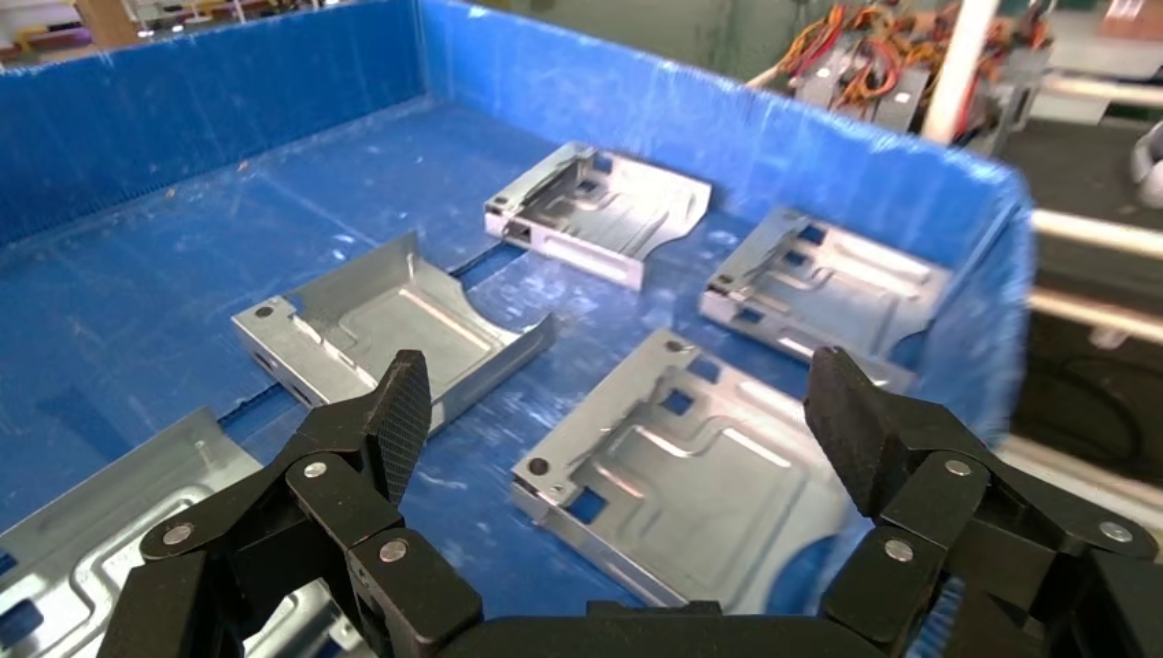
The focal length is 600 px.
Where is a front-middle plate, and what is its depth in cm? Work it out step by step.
Location: (700, 465)
Opposite edges: (593, 390), (779, 571)
Span in pixels = sqrt((779 - 593)**2 + (571 - 390)**2) = 260 px
Physical span ~ 10.2 cm
Depth = focal length * physical span / span in pixels = 600 * 10.2 / 260 = 23.5 cm
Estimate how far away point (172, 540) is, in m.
0.089
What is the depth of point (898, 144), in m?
0.343
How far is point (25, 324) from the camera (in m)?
0.311
